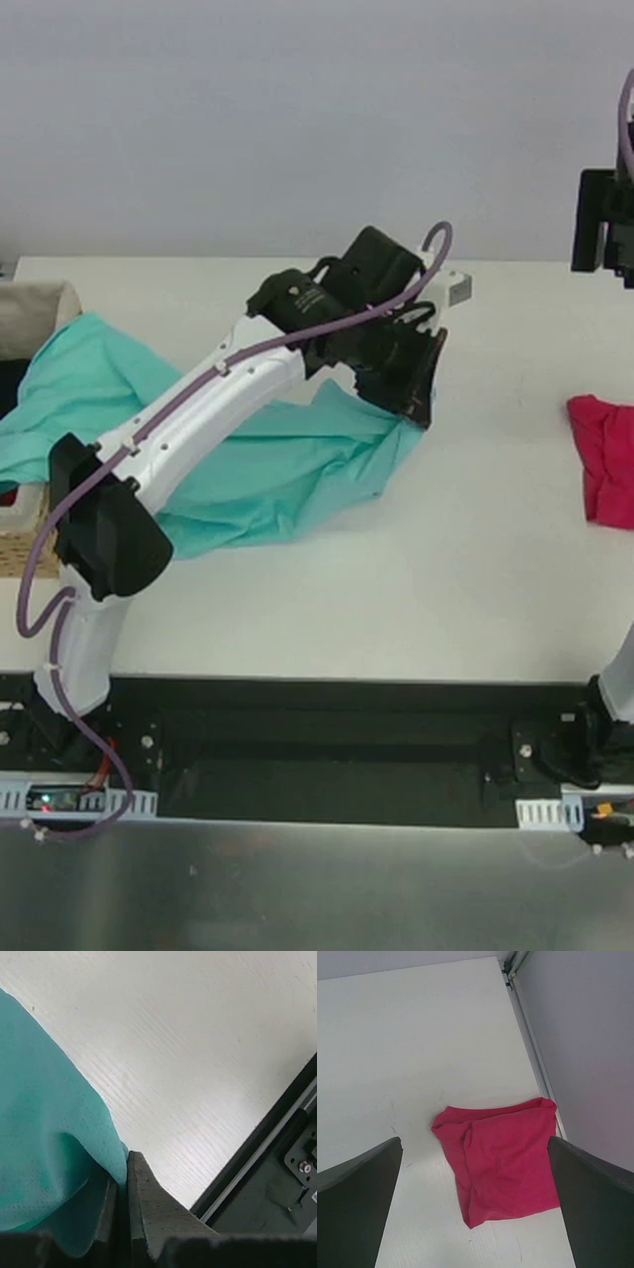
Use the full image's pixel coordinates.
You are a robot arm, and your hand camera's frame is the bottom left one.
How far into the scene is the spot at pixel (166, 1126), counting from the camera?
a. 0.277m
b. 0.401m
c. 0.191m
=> b.
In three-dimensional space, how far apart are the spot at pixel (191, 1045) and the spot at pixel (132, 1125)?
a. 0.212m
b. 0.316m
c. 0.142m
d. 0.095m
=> d.
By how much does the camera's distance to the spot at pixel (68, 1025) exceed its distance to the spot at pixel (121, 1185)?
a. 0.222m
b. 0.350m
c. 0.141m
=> a.
